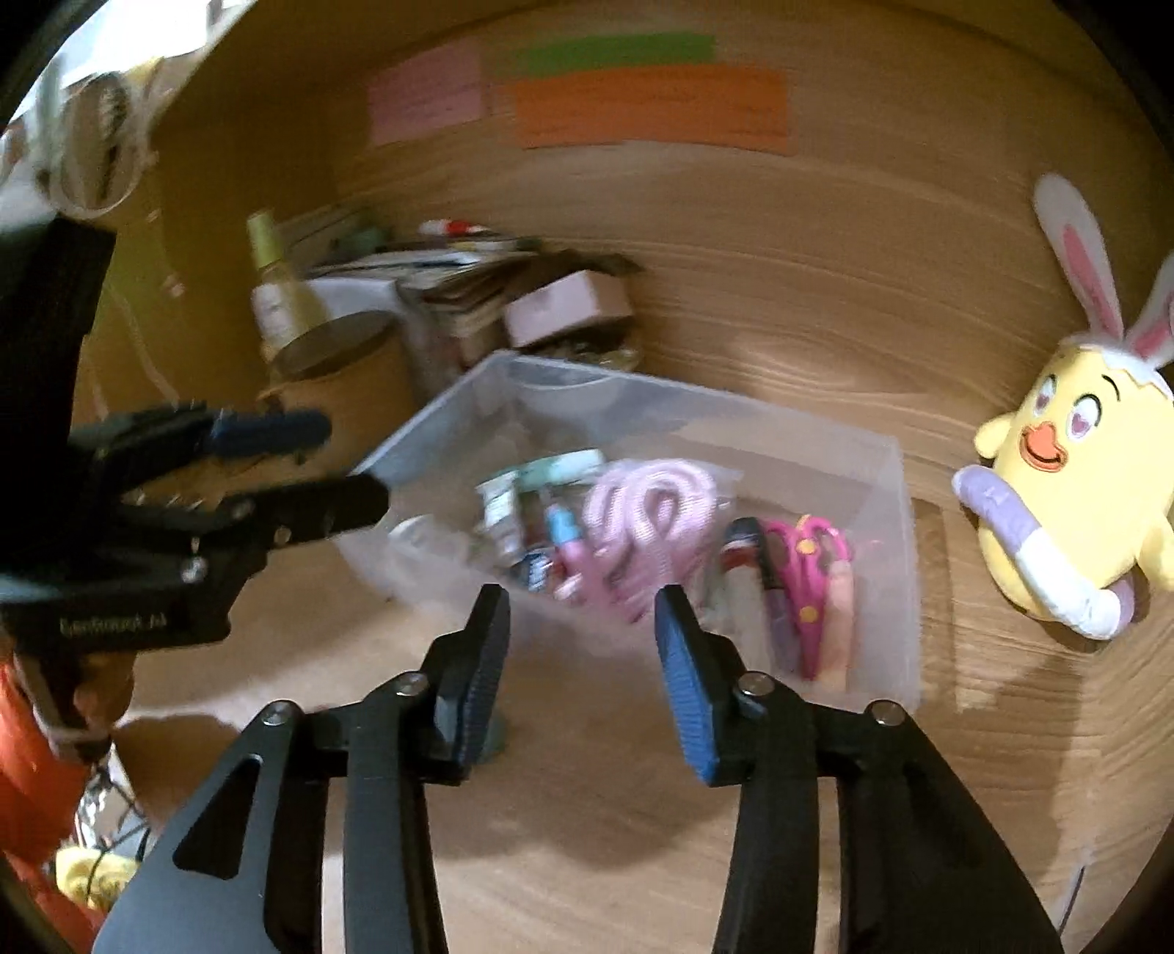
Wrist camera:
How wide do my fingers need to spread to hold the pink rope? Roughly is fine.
To fit around the pink rope, the fingers should spread 70 millimeters.
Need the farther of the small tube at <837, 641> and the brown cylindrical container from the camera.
In terms of distance to the camera, between the small tube at <837, 641> and the brown cylindrical container the larger belongs to the brown cylindrical container.
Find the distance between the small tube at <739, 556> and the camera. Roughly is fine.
The range from the camera to the small tube at <739, 556> is 202 millimeters.
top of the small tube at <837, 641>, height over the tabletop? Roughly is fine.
The top of the small tube at <837, 641> is 24 millimeters above the tabletop.
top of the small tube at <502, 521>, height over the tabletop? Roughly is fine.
The top of the small tube at <502, 521> is 38 millimeters above the tabletop.
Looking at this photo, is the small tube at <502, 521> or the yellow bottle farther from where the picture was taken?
In terms of distance to the camera, between the small tube at <502, 521> and the yellow bottle the larger belongs to the yellow bottle.
